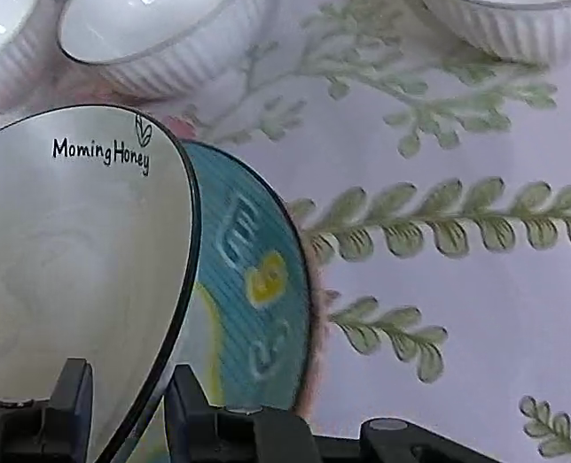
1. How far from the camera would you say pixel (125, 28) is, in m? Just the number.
0.359
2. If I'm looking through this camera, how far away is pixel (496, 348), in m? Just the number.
0.223
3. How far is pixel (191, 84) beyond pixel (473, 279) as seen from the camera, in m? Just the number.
0.082
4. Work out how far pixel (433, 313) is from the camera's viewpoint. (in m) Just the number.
0.240
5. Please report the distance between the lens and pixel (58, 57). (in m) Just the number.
0.402
